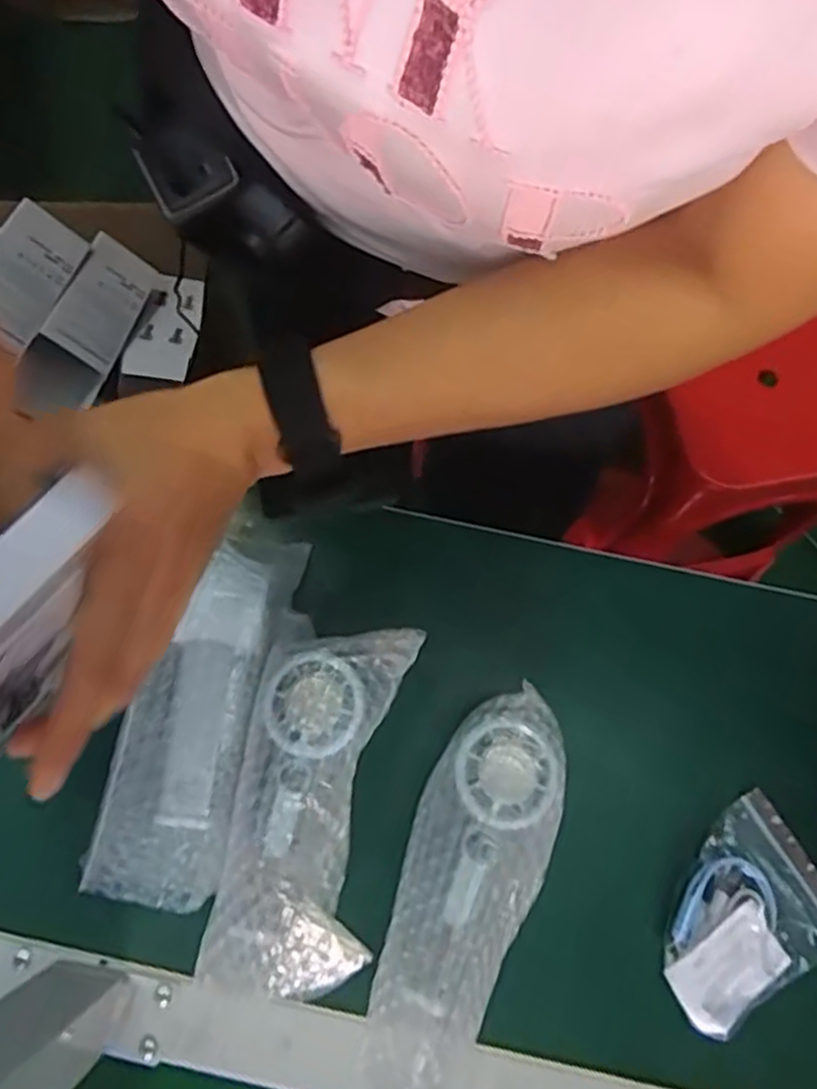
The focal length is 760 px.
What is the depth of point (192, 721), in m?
0.422
